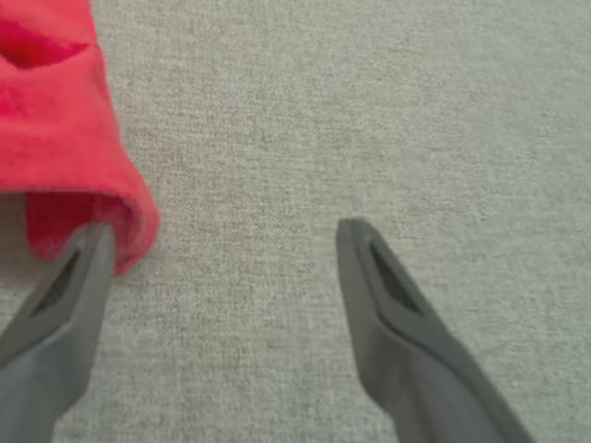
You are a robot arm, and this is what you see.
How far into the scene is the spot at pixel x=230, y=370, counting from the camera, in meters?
approximately 0.135 m
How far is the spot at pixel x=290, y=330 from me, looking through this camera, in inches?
approximately 5.7 in
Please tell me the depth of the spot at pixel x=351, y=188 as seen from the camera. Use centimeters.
approximately 17.4 cm
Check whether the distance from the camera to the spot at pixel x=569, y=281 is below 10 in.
yes
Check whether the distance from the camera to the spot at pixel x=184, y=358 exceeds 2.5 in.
yes
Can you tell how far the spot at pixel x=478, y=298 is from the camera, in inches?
approximately 6.6 in
